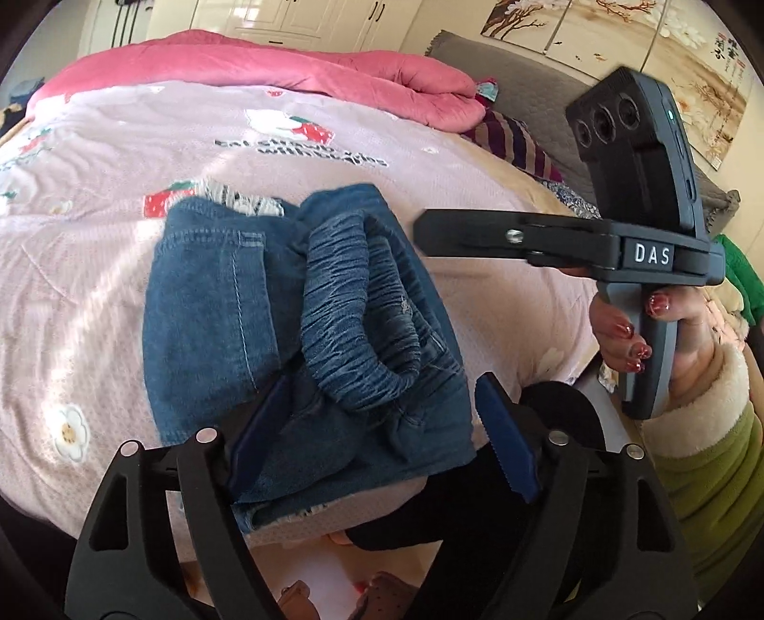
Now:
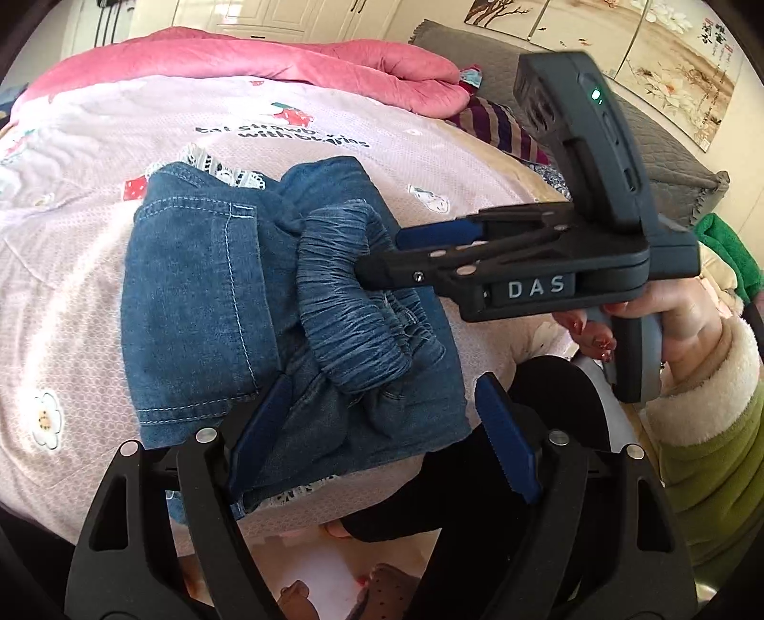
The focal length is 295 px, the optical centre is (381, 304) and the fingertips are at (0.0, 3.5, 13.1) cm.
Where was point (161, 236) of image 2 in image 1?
[174, 270]
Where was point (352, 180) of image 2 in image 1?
[371, 208]
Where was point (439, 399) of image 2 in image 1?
[448, 426]
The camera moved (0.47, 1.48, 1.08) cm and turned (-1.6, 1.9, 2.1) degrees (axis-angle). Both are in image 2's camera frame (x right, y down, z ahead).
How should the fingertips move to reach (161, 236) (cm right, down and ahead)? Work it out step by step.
In image 1: (174, 270)
Lens distortion: too large to triangulate
Depth by eye ≈ 10.1 cm
Right of the camera ≈ -9.7 cm
Down from the camera ≈ -3.0 cm
From the fingertips = (right, down, depth) - fingertips = (-9.7, -3.0, 10.1) - (0.0, 3.5, 13.1) = (-9.7, -6.5, -3.0) cm
Between the fingers? no
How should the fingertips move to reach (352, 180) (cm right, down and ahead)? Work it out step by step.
In image 1: (371, 208)
Lens distortion: too large to triangulate
Depth by eye ≈ 20.7 cm
Right of the camera ≈ -2.2 cm
Down from the camera ≈ -9.3 cm
From the fingertips = (right, down, depth) - fingertips = (-2.2, -9.3, 20.7) - (0.0, 3.5, 13.1) = (-2.2, -12.8, 7.6) cm
Between the fingers? no
